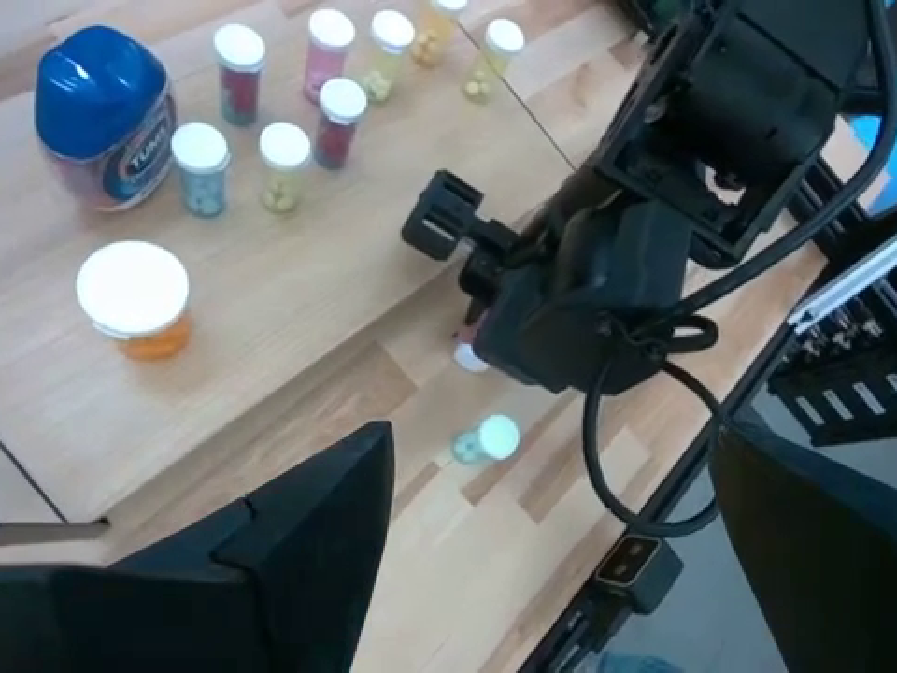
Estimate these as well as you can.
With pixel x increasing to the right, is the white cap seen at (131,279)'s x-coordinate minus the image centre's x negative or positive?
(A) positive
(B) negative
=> (B)
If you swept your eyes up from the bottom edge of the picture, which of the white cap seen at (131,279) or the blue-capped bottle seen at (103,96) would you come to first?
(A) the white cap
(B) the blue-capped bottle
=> (A)
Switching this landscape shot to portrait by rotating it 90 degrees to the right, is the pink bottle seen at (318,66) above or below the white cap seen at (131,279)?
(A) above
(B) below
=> (B)
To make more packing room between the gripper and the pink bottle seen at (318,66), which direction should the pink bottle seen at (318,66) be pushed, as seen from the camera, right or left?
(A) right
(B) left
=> (B)
